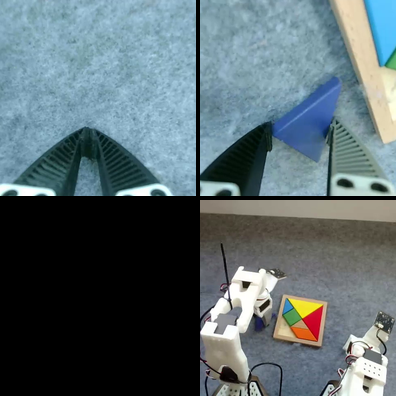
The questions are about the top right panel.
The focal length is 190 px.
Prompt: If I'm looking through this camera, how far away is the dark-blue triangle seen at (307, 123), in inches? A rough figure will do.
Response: Depth: 4 inches.

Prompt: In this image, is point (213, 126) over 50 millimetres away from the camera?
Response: yep

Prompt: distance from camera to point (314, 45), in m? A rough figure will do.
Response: Looks like 0.09 metres.

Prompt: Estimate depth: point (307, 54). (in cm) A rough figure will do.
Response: Close to 9 centimetres.

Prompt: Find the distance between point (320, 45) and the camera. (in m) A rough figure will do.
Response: The depth is 0.09 metres.

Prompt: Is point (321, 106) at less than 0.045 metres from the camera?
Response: nope

